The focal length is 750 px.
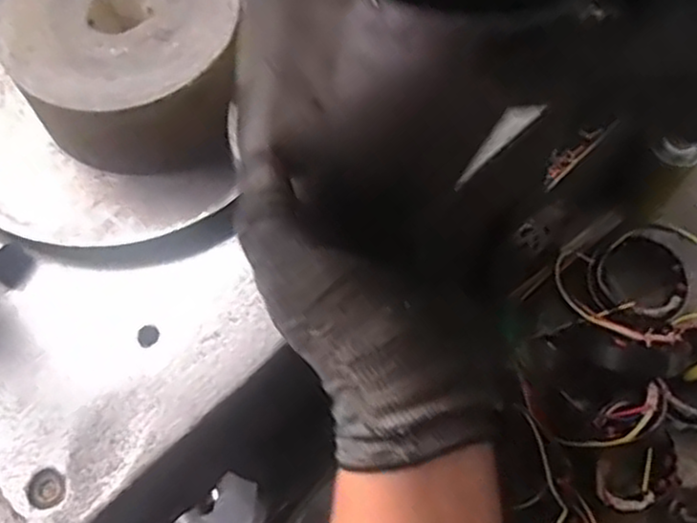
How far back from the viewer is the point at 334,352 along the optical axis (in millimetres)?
285

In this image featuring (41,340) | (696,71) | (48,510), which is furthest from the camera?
(41,340)

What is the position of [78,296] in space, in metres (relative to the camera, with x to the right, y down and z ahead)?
(-0.173, 0.022, 0.481)

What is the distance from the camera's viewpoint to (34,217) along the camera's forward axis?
0.474m

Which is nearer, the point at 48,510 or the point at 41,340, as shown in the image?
the point at 48,510

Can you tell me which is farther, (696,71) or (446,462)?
(446,462)

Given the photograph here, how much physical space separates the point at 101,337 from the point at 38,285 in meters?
0.059

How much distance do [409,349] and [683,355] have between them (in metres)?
0.595

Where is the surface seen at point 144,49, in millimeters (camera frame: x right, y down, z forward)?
(-120, -126, 441)

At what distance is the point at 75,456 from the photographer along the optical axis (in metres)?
0.433

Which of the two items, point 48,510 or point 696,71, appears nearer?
point 696,71

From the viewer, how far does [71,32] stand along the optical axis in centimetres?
44.6

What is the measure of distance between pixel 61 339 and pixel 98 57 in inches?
6.88

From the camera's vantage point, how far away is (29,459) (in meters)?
0.433

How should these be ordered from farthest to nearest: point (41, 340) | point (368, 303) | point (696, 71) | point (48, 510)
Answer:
point (41, 340), point (48, 510), point (368, 303), point (696, 71)

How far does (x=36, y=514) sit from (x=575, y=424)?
0.534 metres

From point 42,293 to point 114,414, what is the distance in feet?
0.332

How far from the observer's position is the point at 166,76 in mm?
433

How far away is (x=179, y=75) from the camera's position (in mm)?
433

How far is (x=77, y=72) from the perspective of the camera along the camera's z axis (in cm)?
43.2

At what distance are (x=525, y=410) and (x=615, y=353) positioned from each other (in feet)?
0.359

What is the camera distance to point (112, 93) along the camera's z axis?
1.399 feet

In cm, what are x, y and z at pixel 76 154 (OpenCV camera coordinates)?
(-17.6, -7.0, 48.4)
